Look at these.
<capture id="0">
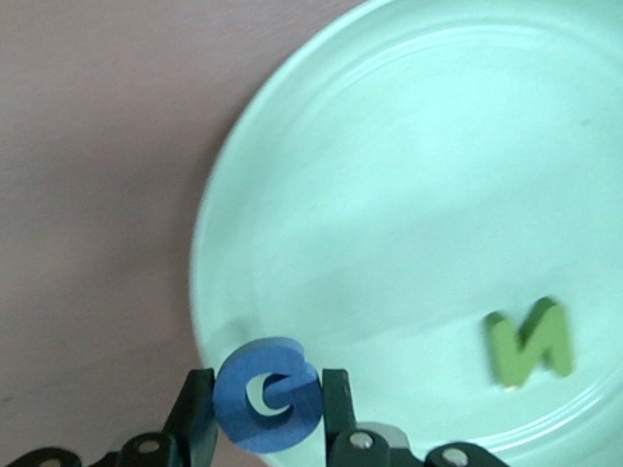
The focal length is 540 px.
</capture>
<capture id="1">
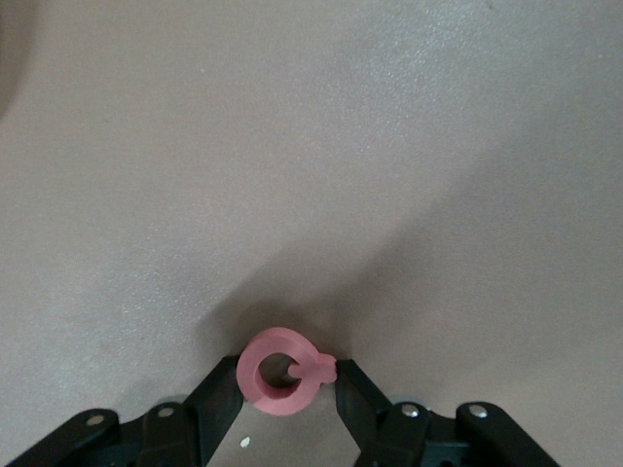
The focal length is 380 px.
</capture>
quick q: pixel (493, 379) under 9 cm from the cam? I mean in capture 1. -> no
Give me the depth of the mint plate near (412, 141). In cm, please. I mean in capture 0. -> 18.7
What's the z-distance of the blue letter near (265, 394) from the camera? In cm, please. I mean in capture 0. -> 15.2
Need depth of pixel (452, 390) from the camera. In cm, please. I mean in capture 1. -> 15.2
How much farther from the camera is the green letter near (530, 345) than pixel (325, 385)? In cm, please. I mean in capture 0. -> 5.7
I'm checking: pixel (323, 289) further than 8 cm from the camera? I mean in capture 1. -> yes
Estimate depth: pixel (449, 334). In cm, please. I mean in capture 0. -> 21.0
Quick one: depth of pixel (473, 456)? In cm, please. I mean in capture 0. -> 11.1
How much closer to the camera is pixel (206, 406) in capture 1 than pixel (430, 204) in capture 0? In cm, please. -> 7.7
